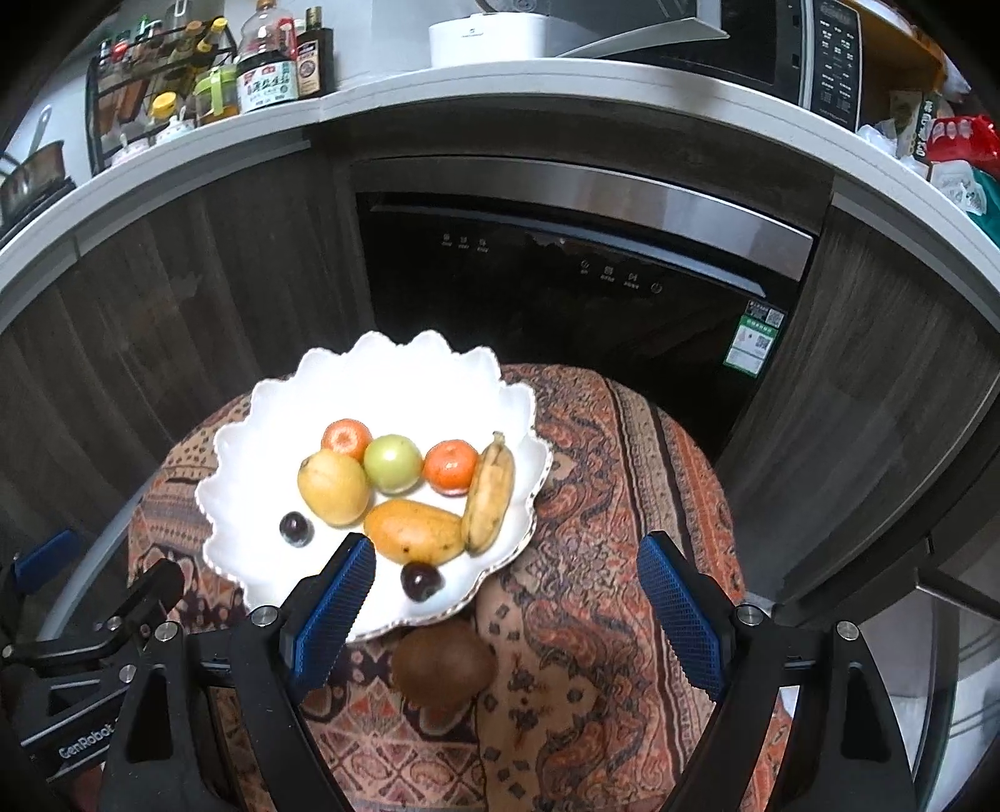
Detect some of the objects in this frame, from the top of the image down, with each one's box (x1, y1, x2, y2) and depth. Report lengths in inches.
1. black built-in oven: [356, 157, 812, 458], 14.2 in
2. white scalloped bowl: [196, 331, 552, 642], 14.3 in
3. banana: [461, 432, 514, 555], 10.4 in
4. green apple: [363, 435, 423, 495], 11.2 in
5. yellow pear: [298, 448, 371, 527], 10.1 in
6. yellow mango: [364, 499, 464, 566], 9.8 in
7. brown kiwi: [391, 619, 498, 709], 7.5 in

